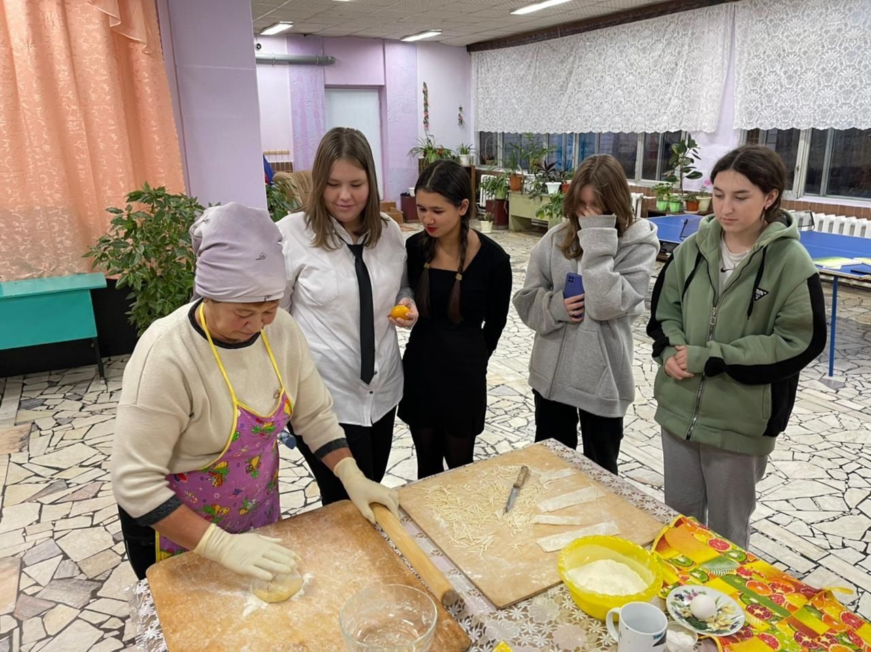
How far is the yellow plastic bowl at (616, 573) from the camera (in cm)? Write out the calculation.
Edges: (569, 591), (653, 555)
True size across the line of sight: about 17.9 cm
Size in the image = sqrt((653 - 569)^2 + (591 - 555)^2) = 91 px
Focal length: about 620 px
Depth = focal length * true size / size in the image = 620 * 17.9 / 91 = 122.0 cm
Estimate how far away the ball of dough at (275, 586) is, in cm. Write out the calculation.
Edges: (252, 592), (303, 579)
True size across the line of sight: about 9.6 cm
Size in the image = sqrt((303 - 252)^2 + (592 - 579)^2) = 53 px
Depth = focal length * true size / size in the image = 620 * 9.6 / 53 = 112.3 cm
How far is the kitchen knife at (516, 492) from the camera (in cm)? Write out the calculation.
Edges: (527, 466), (506, 513)
True size across the line of sight: about 12.3 cm
Size in the image = sqrt((527 - 506)^2 + (513 - 466)^2) = 51 px
Depth = focal length * true size / size in the image = 620 * 12.3 / 51 = 149.5 cm
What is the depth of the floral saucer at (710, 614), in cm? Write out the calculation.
Edges: (668, 593), (742, 627)
True size across the line of sight: about 14.1 cm
Size in the image = sqrt((742 - 668)^2 + (627 - 593)^2) = 81 px
Depth = focal length * true size / size in the image = 620 * 14.1 / 81 = 107.9 cm
